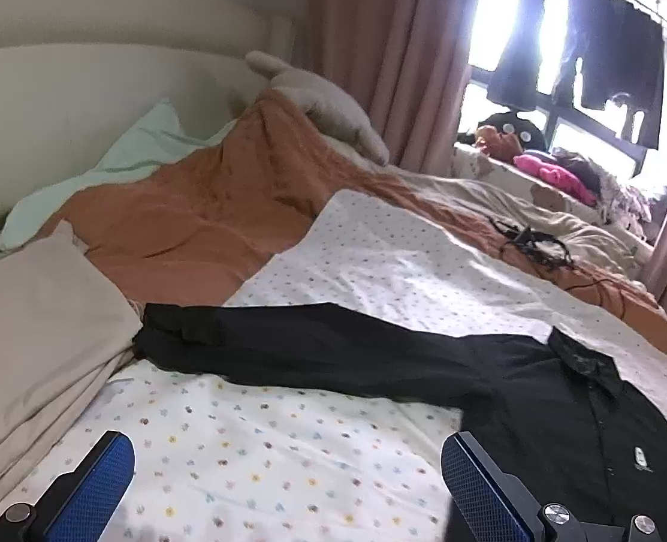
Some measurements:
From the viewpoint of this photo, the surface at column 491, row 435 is 35.3 centimetres away.
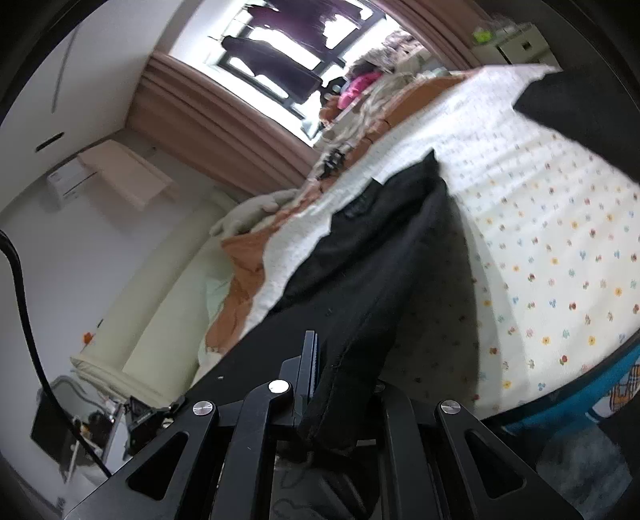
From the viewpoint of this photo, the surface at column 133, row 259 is 132.7 centimetres away.
